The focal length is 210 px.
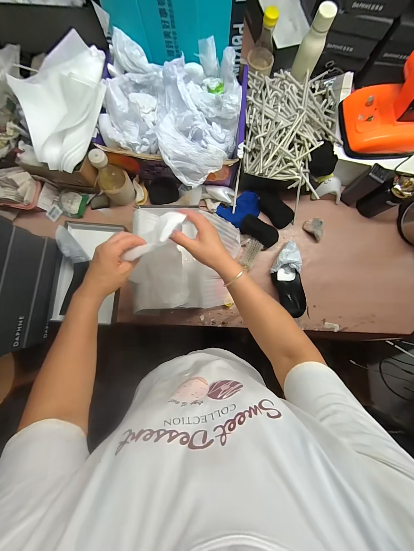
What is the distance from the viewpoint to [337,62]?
69.1cm

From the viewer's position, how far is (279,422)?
0.785 feet

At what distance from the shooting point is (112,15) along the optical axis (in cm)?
51.1

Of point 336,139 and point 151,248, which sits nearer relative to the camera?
point 151,248

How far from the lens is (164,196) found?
0.678 m

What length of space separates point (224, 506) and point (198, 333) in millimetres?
849

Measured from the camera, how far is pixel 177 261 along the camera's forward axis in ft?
1.713

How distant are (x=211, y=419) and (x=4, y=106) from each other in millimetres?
899

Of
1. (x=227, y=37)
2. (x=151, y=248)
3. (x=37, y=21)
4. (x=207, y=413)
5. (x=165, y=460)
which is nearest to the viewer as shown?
(x=165, y=460)

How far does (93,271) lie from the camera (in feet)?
1.099

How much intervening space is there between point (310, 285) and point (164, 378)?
52.2cm

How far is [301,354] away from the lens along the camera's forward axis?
34.7 centimetres

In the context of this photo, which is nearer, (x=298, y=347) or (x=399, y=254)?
(x=298, y=347)

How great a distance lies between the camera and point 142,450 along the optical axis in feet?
0.728

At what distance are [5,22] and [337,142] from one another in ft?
3.187

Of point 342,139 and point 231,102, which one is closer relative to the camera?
point 231,102

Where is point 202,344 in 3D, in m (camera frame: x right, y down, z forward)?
(-0.022, 0.328, 0.999)

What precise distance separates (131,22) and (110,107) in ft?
0.660

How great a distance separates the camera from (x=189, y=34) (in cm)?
52.2

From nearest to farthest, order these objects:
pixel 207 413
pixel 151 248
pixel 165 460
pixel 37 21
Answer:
pixel 165 460
pixel 207 413
pixel 151 248
pixel 37 21

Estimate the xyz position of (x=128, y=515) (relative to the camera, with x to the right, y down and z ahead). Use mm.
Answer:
(-65, 198, 172)

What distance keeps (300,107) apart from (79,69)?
60.6 centimetres

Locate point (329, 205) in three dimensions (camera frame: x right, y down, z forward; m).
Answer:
(0.416, -0.238, 0.707)
